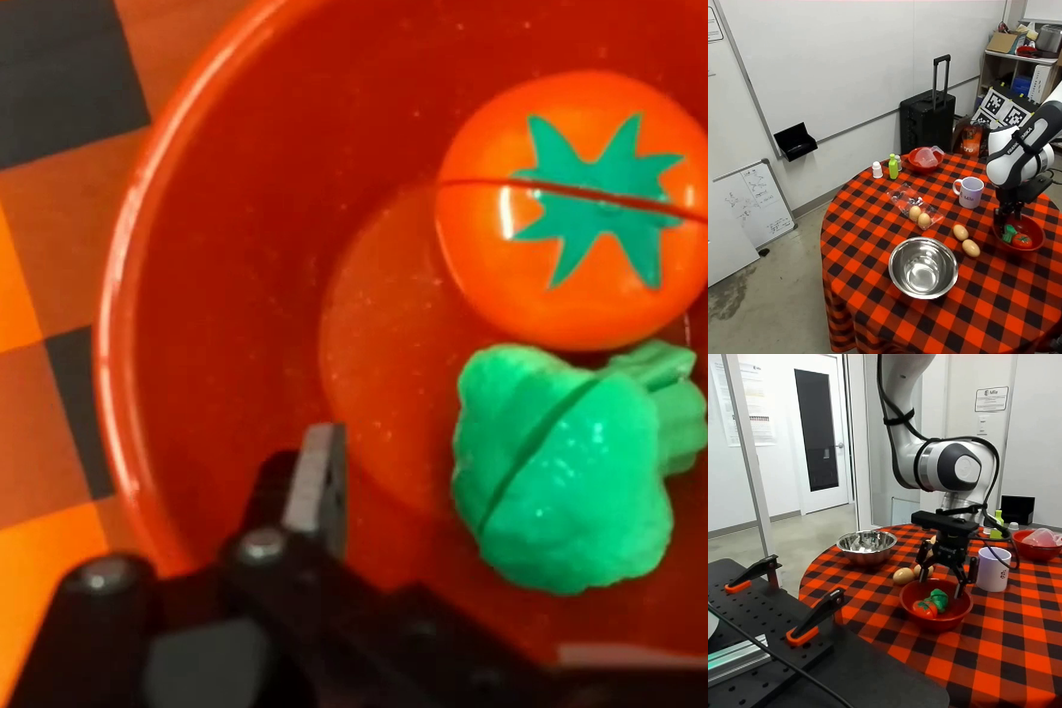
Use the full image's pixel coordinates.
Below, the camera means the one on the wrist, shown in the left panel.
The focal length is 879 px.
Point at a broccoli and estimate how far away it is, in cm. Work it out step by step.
Location: (566, 476)
Opposite edges: (578, 368), (583, 591)
Span in pixels = sqrt((583 - 578)^2 + (591 - 368)^2) = 223 px
Real span: about 4.3 cm
Depth = focal length * real span / span in pixels = 879 * 4.3 / 223 = 16.9 cm
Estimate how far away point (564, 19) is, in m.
0.177
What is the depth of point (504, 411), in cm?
16.7
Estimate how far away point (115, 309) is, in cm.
15.7
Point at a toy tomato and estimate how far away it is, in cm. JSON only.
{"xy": [586, 247], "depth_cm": 16.7}
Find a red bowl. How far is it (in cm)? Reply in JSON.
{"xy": [224, 284], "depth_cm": 18.0}
